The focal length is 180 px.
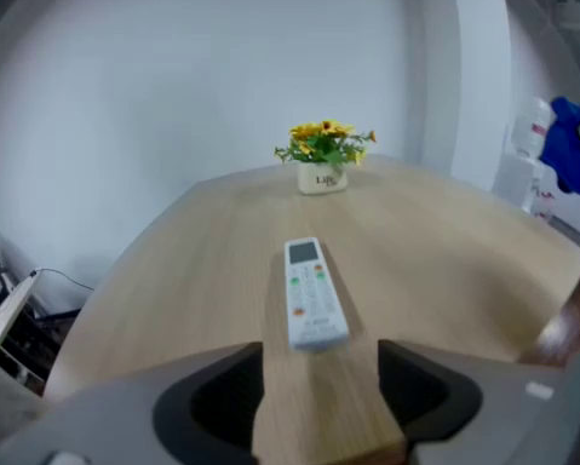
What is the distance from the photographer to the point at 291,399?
10.3 cm

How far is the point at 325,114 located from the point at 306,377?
1019mm

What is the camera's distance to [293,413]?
0.306 ft

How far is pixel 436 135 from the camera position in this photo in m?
0.797

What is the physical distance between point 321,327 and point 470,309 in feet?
0.532

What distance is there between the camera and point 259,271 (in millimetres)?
228

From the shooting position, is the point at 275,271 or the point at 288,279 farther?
the point at 275,271

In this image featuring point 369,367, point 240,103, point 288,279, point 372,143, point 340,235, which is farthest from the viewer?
point 372,143

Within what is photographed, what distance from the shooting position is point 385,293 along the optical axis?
0.169 m

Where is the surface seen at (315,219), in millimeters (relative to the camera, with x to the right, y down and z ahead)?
(45, -23, 324)

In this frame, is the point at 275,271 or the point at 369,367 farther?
the point at 275,271

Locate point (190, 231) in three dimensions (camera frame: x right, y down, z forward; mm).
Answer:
(-209, -4, 366)

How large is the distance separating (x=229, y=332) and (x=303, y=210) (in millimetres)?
264

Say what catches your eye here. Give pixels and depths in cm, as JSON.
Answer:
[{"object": "white remote control", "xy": [310, 291], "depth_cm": 17.2}]

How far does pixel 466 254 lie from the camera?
0.623ft

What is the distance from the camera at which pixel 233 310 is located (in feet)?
0.596

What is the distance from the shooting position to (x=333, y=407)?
0.303ft

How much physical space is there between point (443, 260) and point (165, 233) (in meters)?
0.537
